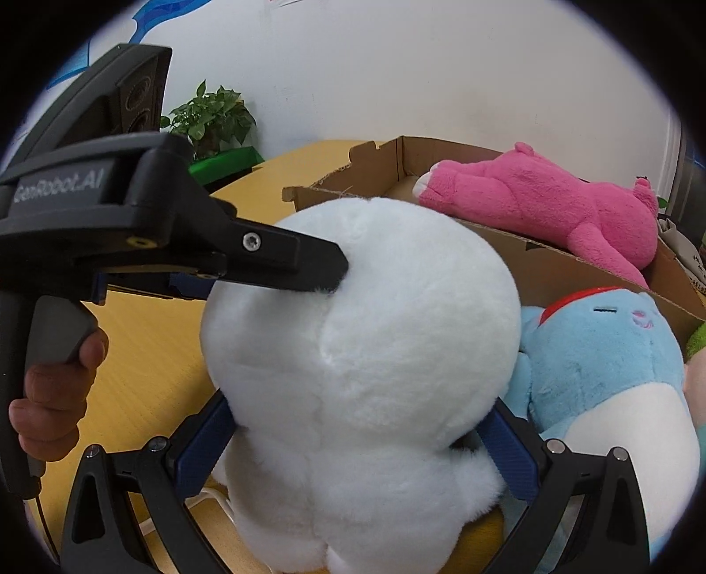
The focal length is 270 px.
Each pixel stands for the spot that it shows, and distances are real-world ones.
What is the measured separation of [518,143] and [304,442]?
1.251ft

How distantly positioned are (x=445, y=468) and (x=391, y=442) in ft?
0.086

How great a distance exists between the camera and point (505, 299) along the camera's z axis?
0.286ft

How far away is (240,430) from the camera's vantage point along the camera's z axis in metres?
0.089

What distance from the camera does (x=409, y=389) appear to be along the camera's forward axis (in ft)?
0.232

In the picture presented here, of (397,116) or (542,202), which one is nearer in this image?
(542,202)

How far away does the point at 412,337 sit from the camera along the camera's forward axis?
0.241 feet

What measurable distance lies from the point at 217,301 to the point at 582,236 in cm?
34.3

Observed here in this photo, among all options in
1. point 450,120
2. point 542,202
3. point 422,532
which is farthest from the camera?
point 450,120

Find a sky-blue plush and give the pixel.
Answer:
[609, 367]

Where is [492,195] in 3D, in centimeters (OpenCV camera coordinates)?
(16.2, -10.9, 27.4)

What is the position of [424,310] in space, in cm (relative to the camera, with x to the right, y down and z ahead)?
(2.1, 0.7, 7.6)

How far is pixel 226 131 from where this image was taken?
880mm

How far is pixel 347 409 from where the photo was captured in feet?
0.228

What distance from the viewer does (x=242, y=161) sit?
1.026 metres

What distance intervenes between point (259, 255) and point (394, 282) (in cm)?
4.0

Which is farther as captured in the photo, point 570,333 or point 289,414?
point 570,333

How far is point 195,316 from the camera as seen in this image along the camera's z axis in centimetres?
22.4
